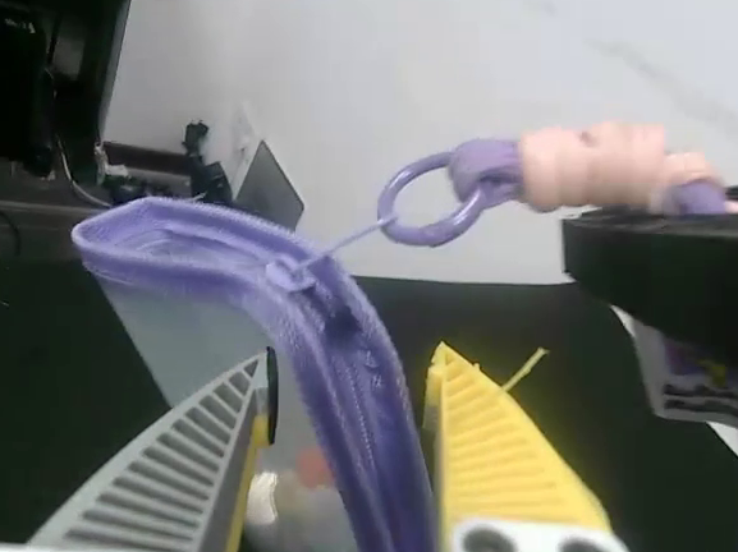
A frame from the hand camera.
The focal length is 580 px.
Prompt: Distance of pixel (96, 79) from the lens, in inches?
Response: 53.8 inches.

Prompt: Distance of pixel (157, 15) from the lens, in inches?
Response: 53.3 inches.

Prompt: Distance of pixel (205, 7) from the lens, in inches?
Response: 54.5 inches.

